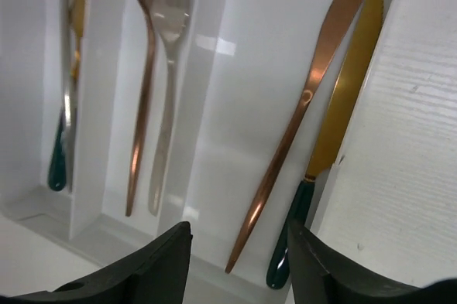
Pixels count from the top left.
Work out how far left or right the green handle @ <277, 272> is from the claw. (Unit: m)
0.025 meters to the right
Does reaching the silver fork @ <169, 13> mean moving the hand left or right?
left
The green handle @ <277, 272> is how far from the camera, in m?
0.212 meters
What is the remaining forward travel for the fingers to reach the silver fork @ <169, 13>, in m?
0.133 meters
